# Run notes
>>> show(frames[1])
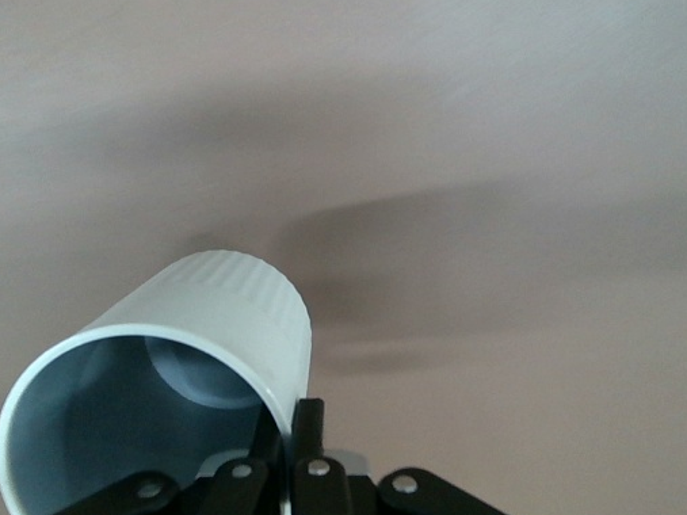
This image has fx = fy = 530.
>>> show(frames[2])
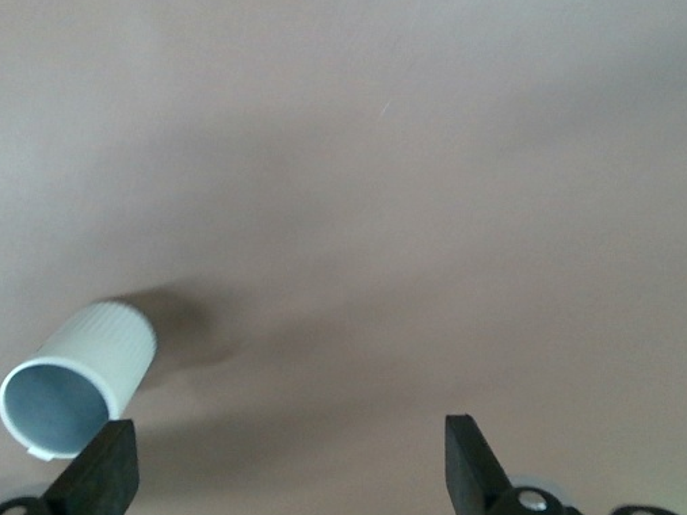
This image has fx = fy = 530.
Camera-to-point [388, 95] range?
0.377 metres
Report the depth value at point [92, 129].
0.387 metres
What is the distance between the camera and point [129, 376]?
0.388 metres
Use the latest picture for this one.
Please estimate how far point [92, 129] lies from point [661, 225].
0.445 metres
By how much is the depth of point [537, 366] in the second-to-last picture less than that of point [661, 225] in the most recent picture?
0.120 metres
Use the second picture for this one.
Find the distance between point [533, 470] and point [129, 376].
0.374 metres
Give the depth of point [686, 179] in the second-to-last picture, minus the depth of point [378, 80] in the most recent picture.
-0.121 metres
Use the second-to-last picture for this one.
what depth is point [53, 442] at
0.164 metres
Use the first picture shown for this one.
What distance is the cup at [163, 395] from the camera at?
0.225 metres
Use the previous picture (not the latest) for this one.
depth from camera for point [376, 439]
0.318 metres
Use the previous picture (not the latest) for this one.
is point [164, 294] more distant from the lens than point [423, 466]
No
